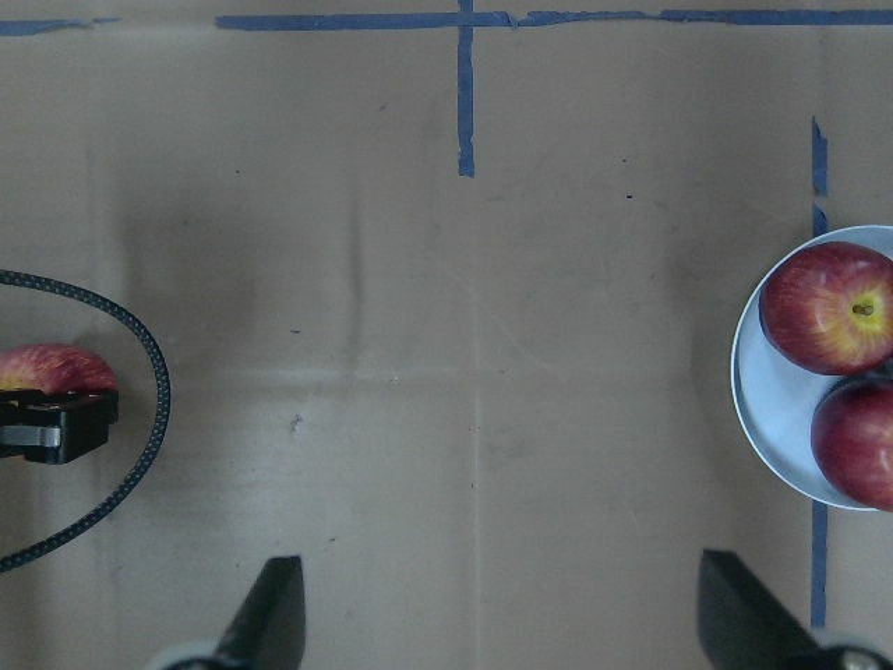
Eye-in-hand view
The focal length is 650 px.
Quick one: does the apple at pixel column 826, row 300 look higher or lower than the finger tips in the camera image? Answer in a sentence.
The apple at pixel column 826, row 300 is higher in the camera image.

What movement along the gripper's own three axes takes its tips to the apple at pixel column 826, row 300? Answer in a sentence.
Head 197 millimeters to the right, 59 millimeters up and 204 millimeters forward.

